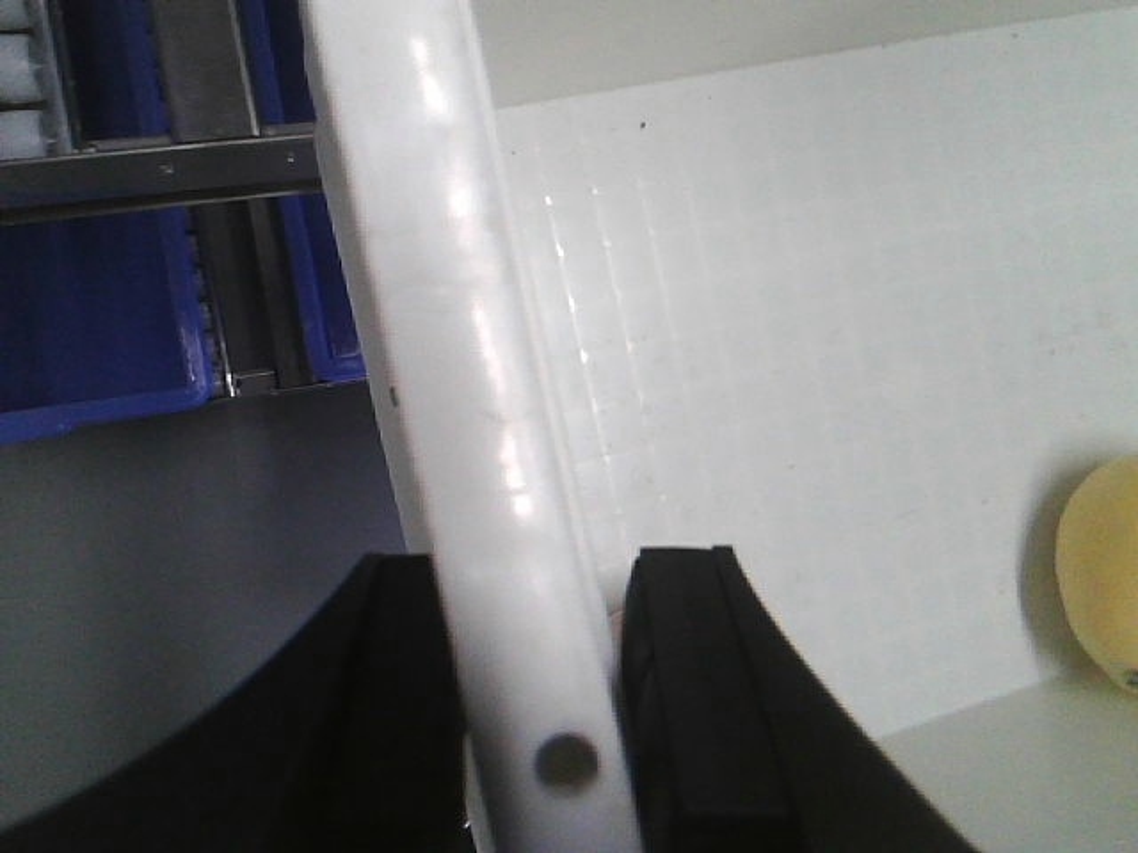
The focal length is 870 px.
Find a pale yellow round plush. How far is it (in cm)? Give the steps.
Position in the image: (1096, 550)
Edges: (1097, 470), (1097, 661)
Apparent size = 661 − 470 = 191 px
Physical size ≈ 7.1 cm
Depth = focal length × physical size / apparent size = 870 × 7.1 / 191 = 32.3 cm
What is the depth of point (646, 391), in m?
0.31
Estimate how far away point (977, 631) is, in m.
0.35
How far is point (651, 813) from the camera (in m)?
0.08
